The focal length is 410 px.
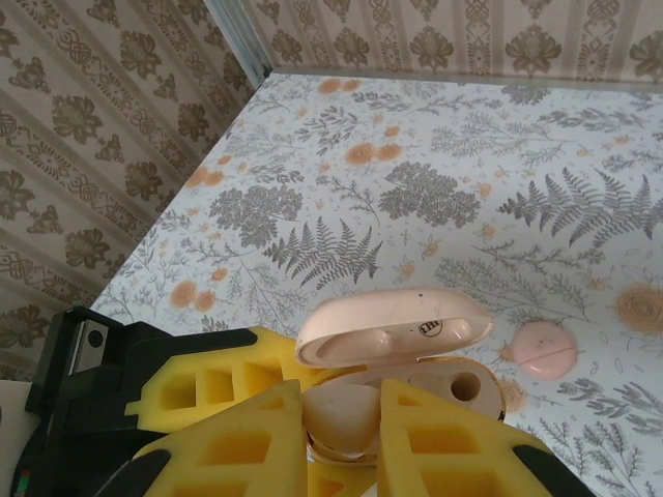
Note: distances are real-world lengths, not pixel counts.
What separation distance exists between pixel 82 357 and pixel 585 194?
1.517ft

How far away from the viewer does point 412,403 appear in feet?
0.262

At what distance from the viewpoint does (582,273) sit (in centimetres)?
38.0

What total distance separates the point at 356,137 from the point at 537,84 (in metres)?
0.247

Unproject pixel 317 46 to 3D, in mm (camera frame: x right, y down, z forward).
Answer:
(-30, -357, 710)

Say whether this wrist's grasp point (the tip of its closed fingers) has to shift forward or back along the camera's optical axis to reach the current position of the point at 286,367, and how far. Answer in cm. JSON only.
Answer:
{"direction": "forward", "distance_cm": 2.3}

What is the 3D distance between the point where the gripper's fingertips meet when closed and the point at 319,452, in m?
0.014

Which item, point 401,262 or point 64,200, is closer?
point 401,262

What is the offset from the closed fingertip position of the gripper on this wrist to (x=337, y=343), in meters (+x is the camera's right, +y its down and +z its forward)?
(0.000, -0.011, 0.012)

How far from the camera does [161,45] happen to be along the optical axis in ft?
2.124

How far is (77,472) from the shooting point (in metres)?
0.107

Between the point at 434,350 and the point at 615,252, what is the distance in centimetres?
36.1

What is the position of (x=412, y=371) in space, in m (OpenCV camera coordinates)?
(0.021, 0.033, 0.109)

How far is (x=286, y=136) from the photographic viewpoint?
0.641 metres

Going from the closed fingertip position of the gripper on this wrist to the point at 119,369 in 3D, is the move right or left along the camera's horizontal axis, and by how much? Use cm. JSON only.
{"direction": "left", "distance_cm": 6.4}

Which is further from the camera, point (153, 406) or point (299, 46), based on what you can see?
point (299, 46)

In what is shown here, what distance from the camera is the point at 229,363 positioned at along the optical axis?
11.7 cm

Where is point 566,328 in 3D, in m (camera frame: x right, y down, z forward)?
(0.208, 0.072, 0.360)

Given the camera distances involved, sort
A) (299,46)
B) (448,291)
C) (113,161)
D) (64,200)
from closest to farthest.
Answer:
1. (448,291)
2. (64,200)
3. (113,161)
4. (299,46)

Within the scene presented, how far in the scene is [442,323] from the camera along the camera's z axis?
0.106 meters

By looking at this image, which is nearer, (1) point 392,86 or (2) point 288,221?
(2) point 288,221

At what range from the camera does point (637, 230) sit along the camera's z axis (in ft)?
1.260

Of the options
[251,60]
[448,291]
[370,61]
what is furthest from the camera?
[251,60]

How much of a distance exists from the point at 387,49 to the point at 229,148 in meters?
0.304

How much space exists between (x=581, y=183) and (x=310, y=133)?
0.377 metres

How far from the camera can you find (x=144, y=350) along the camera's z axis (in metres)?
0.120

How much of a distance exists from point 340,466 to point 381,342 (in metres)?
0.032
